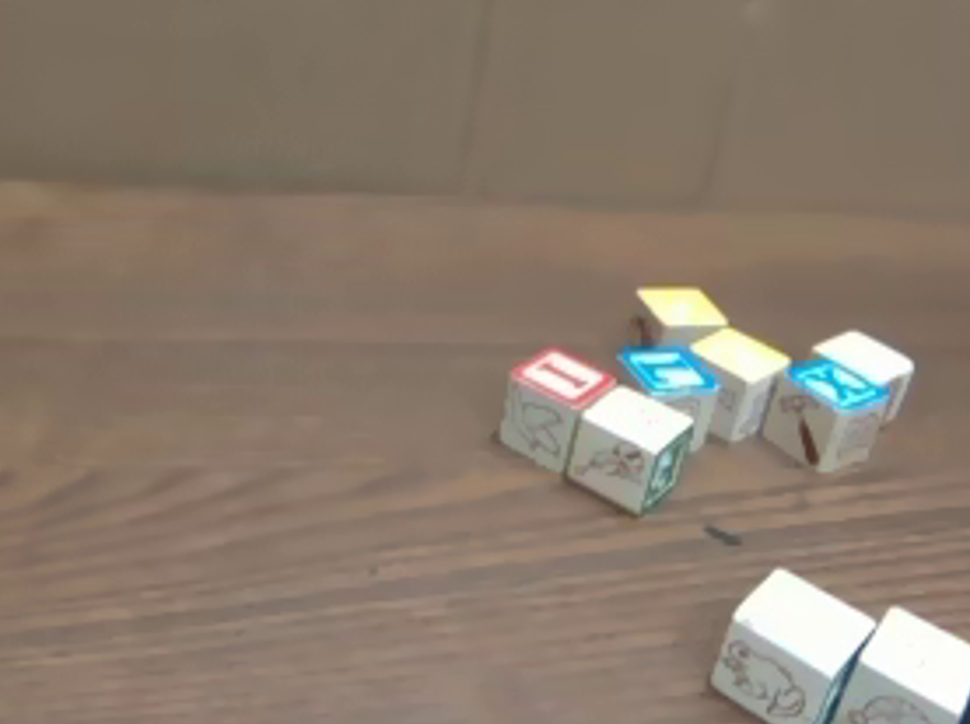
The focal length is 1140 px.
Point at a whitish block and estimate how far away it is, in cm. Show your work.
Location: (800, 631)
Edge pixels: (757, 711), (818, 593)
Apparent size = √((818 − 757)² + (711 − 593)²) = 133 px
Real size ≈ 3.8 cm
Depth = focal length × real size ÷ apparent size = 1140 × 3.8 ÷ 133 = 32.6 cm
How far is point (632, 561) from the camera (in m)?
0.379
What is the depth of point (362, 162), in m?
0.626
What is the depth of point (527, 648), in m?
0.341
